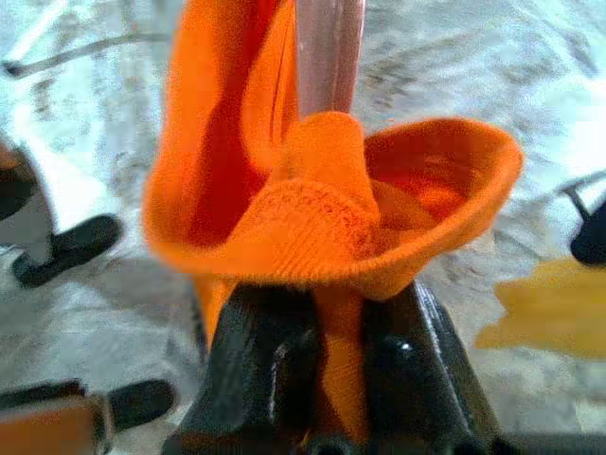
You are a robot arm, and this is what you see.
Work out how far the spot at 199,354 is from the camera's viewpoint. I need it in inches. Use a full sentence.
The distance from the camera to the spot at 199,354 is 27.8 inches.
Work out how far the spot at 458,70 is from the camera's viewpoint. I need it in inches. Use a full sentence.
The distance from the camera to the spot at 458,70 is 42.6 inches.
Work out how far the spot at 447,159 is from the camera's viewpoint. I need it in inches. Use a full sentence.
The distance from the camera to the spot at 447,159 is 3.0 inches.
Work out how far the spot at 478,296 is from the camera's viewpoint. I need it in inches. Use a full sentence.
The distance from the camera to the spot at 478,296 is 34.1 inches.
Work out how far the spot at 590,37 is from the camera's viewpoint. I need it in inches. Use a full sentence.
The distance from the camera to the spot at 590,37 is 49.7 inches.
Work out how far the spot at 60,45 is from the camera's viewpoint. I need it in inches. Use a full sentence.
The distance from the camera to the spot at 60,45 is 33.7 inches.
